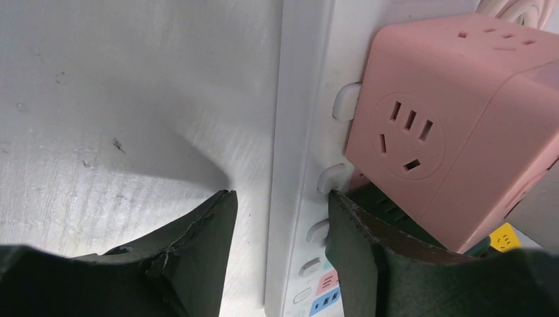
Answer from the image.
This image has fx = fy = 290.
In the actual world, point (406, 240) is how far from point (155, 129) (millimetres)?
Approx. 98mm
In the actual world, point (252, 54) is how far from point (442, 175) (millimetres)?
Approx. 83mm
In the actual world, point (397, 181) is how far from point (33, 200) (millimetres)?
Approx. 136mm
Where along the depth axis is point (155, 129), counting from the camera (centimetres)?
Approx. 11.5cm
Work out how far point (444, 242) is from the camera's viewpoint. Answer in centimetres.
Approx. 10.1cm
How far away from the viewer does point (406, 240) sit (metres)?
Approx. 0.083m
